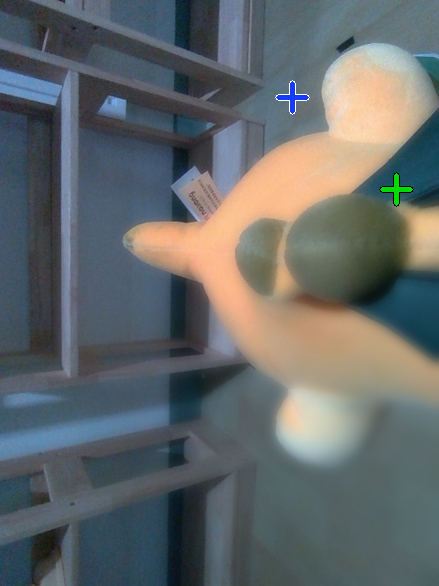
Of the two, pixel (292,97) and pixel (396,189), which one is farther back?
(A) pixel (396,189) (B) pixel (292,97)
(B) pixel (292,97)
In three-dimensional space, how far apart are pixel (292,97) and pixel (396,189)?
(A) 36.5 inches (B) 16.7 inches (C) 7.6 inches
(A) 36.5 inches
